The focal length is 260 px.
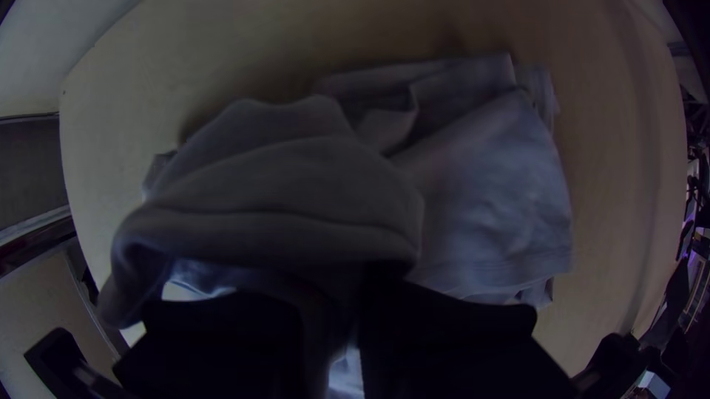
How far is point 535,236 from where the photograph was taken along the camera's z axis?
13.1 centimetres

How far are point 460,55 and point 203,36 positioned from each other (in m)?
0.214

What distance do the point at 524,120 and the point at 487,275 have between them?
10.3 centimetres

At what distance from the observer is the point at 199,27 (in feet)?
0.532

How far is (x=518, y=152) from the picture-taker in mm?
126

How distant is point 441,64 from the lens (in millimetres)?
142

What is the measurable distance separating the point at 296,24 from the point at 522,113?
17.3cm

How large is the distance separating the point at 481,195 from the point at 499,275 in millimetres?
54

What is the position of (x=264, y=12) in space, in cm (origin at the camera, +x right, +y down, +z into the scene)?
(-6.0, -15.5, 15.8)

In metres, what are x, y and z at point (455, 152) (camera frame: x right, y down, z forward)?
(0.069, -0.030, 0.138)

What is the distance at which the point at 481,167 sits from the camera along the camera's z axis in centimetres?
13.6

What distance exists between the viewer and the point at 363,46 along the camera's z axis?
0.161 metres

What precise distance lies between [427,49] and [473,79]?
4.6 cm

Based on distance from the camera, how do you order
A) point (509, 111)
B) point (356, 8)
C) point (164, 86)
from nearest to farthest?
point (509, 111), point (356, 8), point (164, 86)

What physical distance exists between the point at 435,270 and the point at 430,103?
0.107m

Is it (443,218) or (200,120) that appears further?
(200,120)

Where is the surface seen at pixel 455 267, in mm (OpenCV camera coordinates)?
(75, 41, 148)

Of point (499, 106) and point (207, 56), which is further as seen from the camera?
point (207, 56)

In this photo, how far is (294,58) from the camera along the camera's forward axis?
0.166 metres

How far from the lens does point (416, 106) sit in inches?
5.77

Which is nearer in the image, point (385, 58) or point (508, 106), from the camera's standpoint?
point (508, 106)

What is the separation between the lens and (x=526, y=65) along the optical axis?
0.492 feet

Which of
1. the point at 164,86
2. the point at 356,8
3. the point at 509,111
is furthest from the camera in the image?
the point at 164,86
